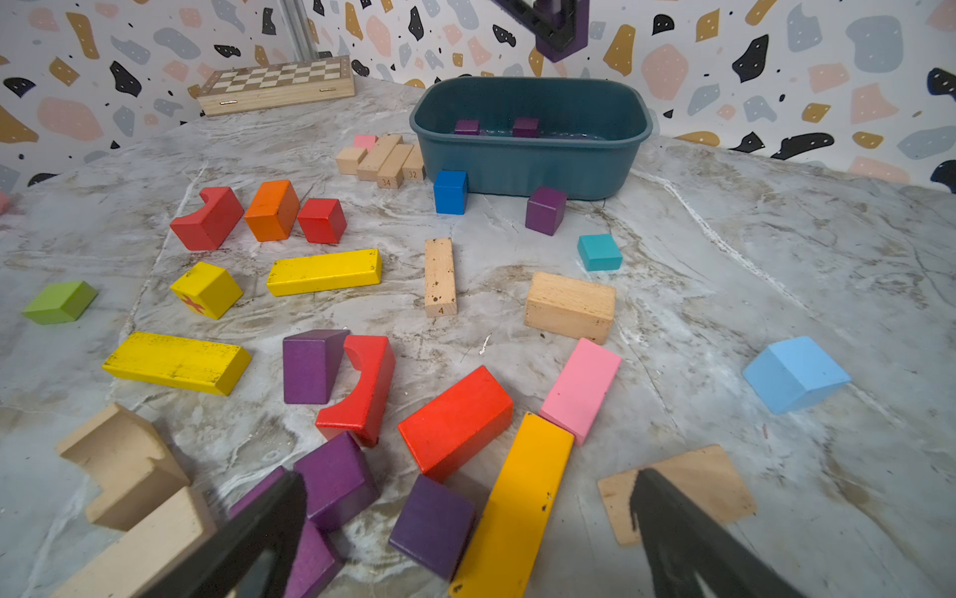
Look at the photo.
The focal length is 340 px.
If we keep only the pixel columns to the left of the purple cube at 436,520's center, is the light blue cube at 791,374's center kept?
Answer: no
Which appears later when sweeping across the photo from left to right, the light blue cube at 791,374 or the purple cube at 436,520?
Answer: the light blue cube
